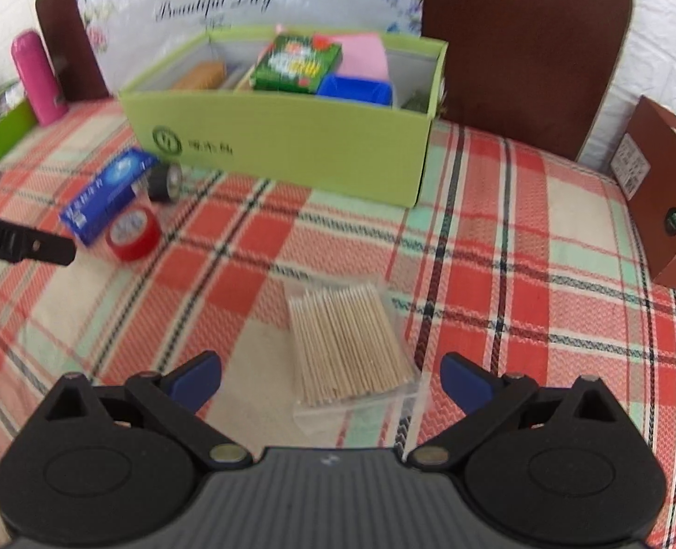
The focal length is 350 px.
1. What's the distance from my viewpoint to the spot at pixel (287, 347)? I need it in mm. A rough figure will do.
209mm
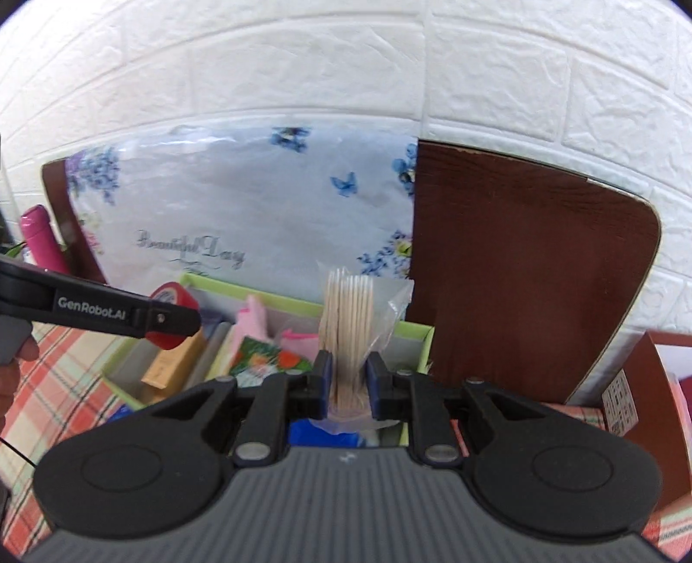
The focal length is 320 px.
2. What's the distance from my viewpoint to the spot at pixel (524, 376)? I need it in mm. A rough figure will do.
284mm
